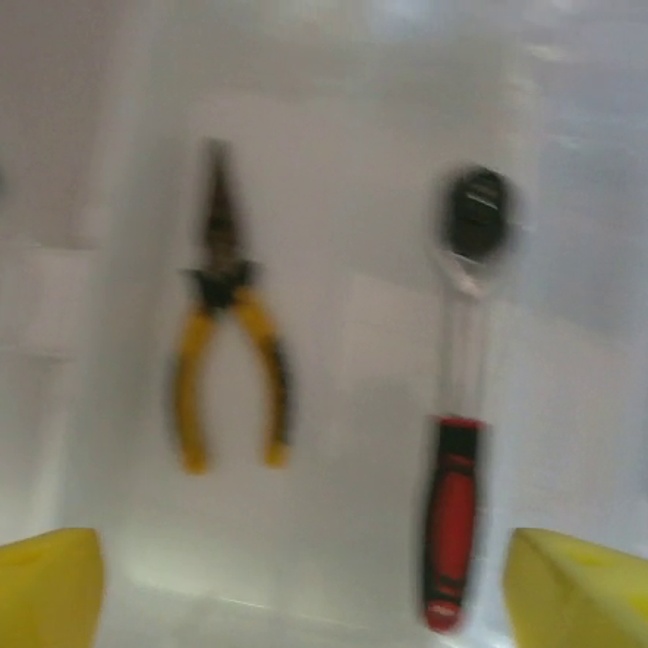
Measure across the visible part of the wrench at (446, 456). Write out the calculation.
Real size ≈ 14.8 cm
Edge pixels: (429, 627), (477, 168)
Size in pixels = sqrt((477 - 429)^2 + (627 - 168)^2) = 462 px
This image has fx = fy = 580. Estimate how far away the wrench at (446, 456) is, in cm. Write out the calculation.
Depth = focal length * real size / size in pixels = 580 * 14.8 / 462 = 18.6 cm
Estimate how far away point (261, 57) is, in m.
0.29
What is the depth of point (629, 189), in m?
0.27
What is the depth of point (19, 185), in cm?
30.6
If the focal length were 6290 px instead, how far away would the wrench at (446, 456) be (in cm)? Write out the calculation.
Depth = focal length * real size / size in pixels = 6290 * 14.8 / 462 = 201.5 cm
